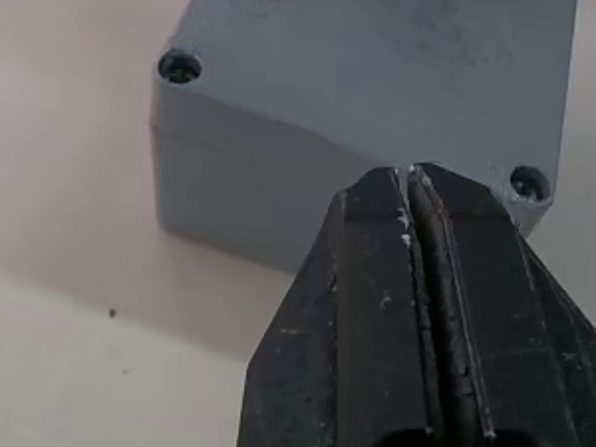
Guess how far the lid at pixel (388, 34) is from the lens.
The camera is 14.3 cm from the lid at pixel (388, 34).
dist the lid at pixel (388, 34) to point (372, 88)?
It comes to 1.4 cm.
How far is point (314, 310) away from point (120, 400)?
I get 9.6 cm.
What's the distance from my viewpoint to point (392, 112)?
13.4 cm or so.
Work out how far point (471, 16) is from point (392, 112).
Looks like 3.1 cm.
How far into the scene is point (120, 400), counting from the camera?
Somewhere near 15.6 cm.
